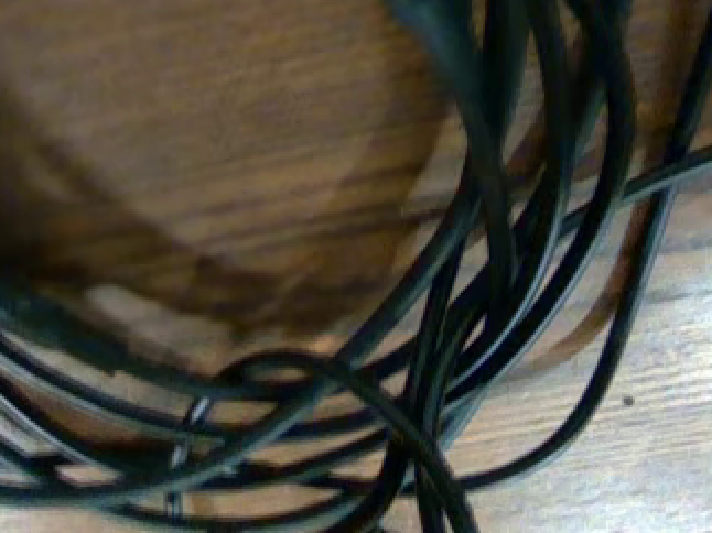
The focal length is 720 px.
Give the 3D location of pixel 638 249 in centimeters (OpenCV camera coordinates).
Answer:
(5.0, -0.3, 13.0)

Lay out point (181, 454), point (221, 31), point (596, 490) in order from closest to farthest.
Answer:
point (221, 31) < point (181, 454) < point (596, 490)

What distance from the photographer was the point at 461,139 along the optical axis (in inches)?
4.64

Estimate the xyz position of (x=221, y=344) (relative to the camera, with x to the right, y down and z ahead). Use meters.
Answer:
(-0.024, 0.014, 0.127)

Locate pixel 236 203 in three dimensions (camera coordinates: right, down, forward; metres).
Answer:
(-0.020, -0.010, 0.117)

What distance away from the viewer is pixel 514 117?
0.117m

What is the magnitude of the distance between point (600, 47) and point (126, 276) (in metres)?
0.083

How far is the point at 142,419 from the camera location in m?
0.123

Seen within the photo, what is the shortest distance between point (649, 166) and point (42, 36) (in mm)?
98

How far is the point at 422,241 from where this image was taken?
0.407ft

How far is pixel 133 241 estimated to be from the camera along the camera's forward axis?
11.7cm

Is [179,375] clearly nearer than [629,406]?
Yes

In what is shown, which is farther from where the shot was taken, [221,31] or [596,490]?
[596,490]

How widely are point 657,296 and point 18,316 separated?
11.3cm

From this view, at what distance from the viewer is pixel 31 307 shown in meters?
0.115

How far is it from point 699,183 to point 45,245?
0.111 metres

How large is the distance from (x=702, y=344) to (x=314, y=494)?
8.1 cm

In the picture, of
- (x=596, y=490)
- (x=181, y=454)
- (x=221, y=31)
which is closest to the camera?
(x=221, y=31)

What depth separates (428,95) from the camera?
114 mm

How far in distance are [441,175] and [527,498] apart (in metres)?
0.076

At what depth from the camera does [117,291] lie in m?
0.120

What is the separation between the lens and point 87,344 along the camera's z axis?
0.390 feet

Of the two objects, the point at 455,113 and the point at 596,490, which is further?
the point at 596,490
